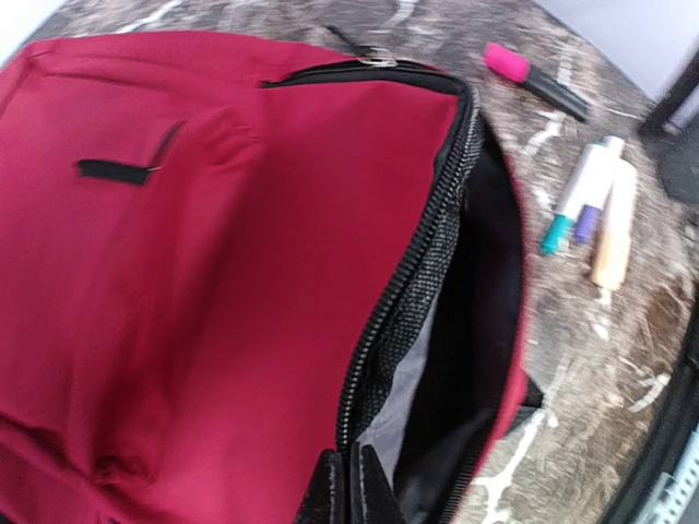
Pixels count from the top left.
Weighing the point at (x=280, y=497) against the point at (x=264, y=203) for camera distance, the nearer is the point at (x=280, y=497).
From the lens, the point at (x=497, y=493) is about 8.0 in away.
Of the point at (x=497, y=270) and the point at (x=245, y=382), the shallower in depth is the point at (x=497, y=270).
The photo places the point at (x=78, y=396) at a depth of 5.7 in.
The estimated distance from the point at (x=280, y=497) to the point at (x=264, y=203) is 6.4 in.
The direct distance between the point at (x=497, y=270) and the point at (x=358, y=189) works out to 3.2 in.
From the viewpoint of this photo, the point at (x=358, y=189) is 7.3 in away.
